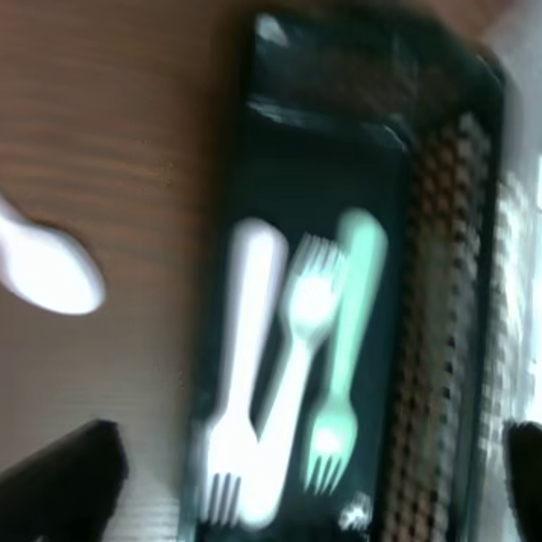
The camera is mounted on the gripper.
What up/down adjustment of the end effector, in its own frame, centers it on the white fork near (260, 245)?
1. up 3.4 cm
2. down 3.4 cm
2
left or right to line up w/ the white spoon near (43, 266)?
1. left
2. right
1
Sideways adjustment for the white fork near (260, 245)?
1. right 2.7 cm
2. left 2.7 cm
2
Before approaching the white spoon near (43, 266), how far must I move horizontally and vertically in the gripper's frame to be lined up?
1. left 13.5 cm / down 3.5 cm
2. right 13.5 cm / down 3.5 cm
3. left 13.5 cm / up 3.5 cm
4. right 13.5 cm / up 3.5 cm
1
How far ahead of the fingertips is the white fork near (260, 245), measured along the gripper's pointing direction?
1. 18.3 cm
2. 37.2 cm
1
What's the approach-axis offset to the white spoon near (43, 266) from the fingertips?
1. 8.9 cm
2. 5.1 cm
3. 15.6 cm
3
